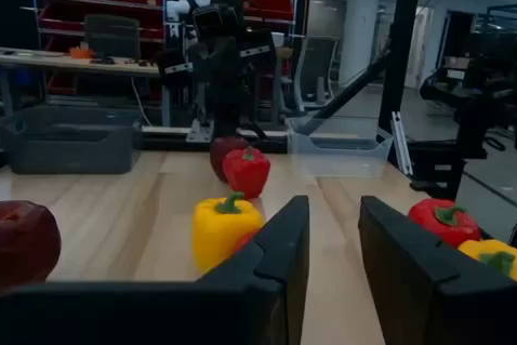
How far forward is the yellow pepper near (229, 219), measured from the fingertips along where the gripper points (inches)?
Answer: About 7.9 in, forward only.
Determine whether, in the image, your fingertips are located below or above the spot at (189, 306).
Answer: The fingertips appear above the spot at (189, 306) in the image.
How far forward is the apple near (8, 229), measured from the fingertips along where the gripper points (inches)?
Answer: About 5.8 in, forward only.
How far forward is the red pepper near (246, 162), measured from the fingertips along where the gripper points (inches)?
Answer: About 15.1 in, forward only.
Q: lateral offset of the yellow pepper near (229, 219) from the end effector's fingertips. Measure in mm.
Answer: 86 mm left, roughly.
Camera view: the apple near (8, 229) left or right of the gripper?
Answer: Looks like left.
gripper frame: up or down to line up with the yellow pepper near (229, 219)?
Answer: Move the gripper down.
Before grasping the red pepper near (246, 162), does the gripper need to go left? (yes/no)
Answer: Yes
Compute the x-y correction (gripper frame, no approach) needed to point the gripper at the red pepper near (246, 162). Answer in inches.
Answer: Go 4.0 in left and 5.3 in down.
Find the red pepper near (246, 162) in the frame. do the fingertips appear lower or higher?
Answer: The fingertips are lower in the frame.
